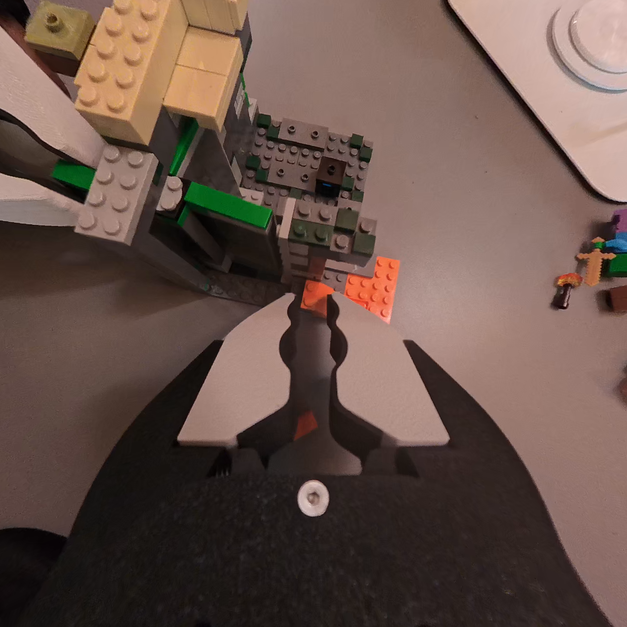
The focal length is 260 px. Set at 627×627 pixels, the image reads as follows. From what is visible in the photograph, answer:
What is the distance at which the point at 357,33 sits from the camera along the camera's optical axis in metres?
0.200

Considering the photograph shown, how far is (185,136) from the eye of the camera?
10.0cm

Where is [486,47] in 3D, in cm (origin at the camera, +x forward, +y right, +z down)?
(19.9, 13.1, -20.2)

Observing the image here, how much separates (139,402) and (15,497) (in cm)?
7.9

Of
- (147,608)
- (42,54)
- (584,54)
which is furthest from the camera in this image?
(584,54)

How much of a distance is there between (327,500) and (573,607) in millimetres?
40

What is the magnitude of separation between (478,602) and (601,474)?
0.205m

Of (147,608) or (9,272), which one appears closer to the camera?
(147,608)

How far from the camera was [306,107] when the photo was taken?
0.189 metres

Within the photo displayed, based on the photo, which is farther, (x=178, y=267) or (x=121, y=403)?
(x=121, y=403)

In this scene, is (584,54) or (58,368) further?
(584,54)

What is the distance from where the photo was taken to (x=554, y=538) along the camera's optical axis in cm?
4.7

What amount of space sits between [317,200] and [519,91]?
6.97 inches

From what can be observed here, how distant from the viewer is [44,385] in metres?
0.155

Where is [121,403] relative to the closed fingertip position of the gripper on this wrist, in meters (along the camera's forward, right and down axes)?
(0.012, -0.114, 0.062)

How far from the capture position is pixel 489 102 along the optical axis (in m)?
0.197

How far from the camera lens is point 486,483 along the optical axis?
5.5cm

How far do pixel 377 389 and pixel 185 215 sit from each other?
0.094 meters

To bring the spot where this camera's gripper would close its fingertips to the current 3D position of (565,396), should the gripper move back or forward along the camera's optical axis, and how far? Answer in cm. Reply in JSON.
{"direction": "forward", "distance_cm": 2.4}

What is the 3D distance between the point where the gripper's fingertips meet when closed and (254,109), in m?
0.119

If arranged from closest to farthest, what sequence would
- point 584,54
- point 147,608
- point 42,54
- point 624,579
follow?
point 147,608
point 42,54
point 624,579
point 584,54

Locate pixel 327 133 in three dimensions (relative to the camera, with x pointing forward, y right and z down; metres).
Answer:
(0.178, 0.009, -0.122)

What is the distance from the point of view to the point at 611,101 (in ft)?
0.647

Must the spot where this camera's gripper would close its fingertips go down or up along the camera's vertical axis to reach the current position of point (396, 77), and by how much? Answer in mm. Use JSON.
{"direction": "up", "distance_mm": 168}

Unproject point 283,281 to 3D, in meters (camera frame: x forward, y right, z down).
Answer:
(0.163, -0.018, -0.020)

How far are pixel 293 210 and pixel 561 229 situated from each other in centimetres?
20.3

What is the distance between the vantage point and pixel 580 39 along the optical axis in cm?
19.4
